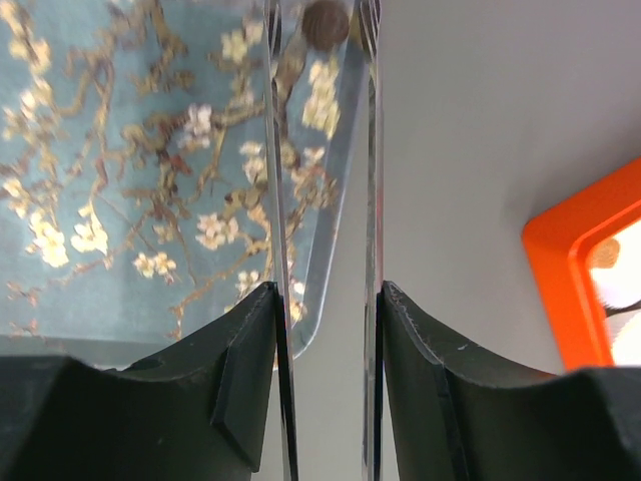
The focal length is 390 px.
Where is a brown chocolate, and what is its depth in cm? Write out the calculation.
Pixel: (326, 22)
Opposite edges: (301, 26), (349, 26)
Span in the image = 349 − 301 = 48 px
Physical span ≈ 2.8 cm
Distance from the camera = focal length × physical span ÷ span in the image = 390 × 2.8 ÷ 48 = 22.8 cm
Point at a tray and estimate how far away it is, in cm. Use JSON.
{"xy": [100, 130], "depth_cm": 21.9}
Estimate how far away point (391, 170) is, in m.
0.26
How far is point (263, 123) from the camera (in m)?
0.24
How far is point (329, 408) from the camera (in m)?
0.31
